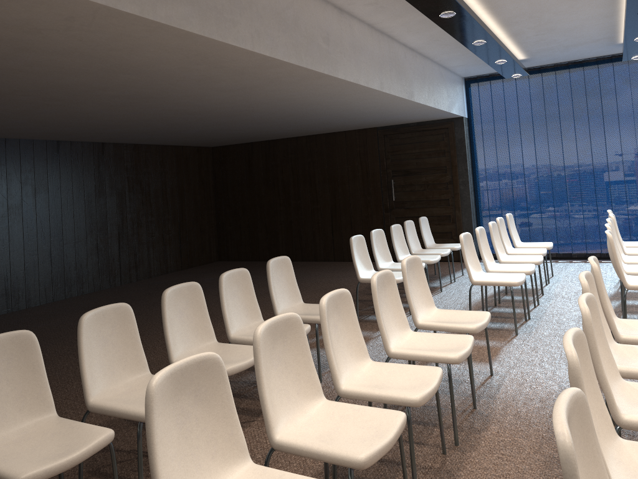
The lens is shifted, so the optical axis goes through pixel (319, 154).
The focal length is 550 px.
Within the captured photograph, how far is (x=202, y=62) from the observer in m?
4.13

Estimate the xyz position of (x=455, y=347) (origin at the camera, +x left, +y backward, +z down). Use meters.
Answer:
(-0.81, -3.25, 1.15)

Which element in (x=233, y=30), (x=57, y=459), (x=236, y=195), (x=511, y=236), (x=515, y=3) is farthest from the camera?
(x=236, y=195)

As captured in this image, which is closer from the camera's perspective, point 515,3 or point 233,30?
point 233,30

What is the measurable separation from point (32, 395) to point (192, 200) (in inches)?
342

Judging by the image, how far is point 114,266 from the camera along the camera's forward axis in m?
9.32

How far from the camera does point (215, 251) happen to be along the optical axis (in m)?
11.6

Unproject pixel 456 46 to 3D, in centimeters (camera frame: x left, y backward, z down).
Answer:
(-180, -715, -142)

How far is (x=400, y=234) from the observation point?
7156 millimetres

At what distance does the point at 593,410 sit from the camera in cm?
195

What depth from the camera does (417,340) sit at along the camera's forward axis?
3.45 m

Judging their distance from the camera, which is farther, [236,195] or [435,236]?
[236,195]

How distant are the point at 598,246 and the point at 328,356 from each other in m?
7.20

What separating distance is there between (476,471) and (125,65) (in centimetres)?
342

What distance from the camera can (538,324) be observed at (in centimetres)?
524

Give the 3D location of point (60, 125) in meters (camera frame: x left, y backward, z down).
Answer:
(3.26, -6.90, -0.38)

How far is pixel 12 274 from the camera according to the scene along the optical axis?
776 cm

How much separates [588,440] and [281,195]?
9.64 metres

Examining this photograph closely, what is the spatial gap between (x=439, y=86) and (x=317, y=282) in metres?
3.48

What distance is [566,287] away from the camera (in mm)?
6728

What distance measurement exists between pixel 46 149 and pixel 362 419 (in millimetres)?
7564

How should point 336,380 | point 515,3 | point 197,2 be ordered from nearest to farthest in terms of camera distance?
point 336,380
point 197,2
point 515,3
